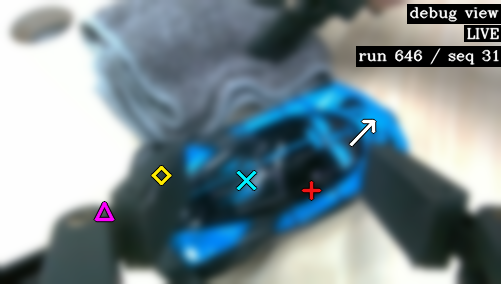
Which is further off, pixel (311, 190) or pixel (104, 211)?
pixel (311, 190)
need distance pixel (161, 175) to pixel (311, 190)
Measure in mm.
74mm
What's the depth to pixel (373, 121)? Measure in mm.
139mm
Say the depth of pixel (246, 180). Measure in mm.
118mm
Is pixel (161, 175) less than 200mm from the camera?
yep
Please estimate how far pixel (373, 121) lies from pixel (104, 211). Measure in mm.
131mm
